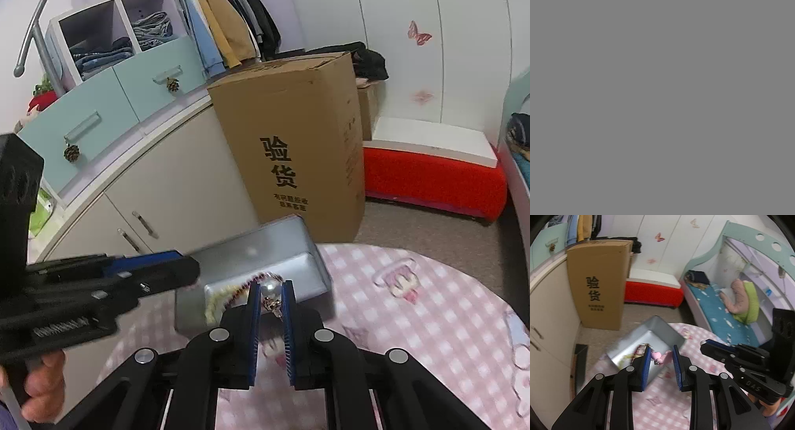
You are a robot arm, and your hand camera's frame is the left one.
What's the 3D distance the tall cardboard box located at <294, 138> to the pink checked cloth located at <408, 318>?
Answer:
approximately 66.5 cm
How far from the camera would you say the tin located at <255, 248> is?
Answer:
approximately 26.8 cm
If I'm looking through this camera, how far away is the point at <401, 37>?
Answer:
approximately 81.3 cm
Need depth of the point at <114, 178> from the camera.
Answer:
approximately 60.2 cm
